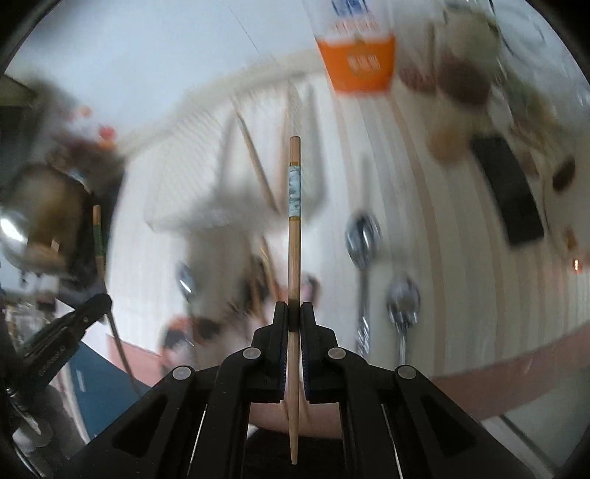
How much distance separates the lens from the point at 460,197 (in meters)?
0.214

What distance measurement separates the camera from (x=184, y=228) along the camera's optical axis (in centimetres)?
34.3

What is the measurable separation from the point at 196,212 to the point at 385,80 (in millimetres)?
361

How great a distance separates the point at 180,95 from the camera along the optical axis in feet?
1.173

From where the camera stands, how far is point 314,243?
26.4 centimetres

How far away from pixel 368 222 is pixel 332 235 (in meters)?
0.044

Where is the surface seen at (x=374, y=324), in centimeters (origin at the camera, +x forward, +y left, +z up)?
(22.3, -8.5, -7.9)

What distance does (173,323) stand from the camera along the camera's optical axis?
313mm

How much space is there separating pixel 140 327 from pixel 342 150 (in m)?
0.452

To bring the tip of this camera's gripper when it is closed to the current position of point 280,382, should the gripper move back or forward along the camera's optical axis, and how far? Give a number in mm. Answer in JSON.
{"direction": "back", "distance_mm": 62}

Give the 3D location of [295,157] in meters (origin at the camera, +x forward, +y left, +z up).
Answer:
(0.131, -0.001, 0.056)

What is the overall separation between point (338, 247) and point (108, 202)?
64.0 cm

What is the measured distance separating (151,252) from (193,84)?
0.345 m

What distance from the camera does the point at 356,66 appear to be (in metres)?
0.237

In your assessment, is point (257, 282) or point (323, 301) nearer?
point (323, 301)

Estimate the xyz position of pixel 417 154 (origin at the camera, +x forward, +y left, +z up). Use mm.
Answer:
(242, -158, 123)

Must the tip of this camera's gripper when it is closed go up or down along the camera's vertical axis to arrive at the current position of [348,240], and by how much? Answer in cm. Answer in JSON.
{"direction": "up", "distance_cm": 4.8}

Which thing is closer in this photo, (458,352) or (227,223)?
(458,352)

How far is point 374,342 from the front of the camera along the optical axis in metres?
0.218

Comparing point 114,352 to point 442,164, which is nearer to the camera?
point 442,164

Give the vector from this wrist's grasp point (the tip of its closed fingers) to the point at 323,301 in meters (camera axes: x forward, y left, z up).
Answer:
(0.117, -0.032, -0.020)

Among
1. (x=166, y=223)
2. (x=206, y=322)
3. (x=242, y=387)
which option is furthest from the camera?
(x=166, y=223)

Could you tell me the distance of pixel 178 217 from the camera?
354 mm

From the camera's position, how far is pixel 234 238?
0.995 ft

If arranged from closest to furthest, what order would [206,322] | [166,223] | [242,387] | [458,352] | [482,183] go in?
[242,387], [458,352], [482,183], [206,322], [166,223]

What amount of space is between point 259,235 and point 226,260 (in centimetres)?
5.9

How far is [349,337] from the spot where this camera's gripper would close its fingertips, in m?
0.129
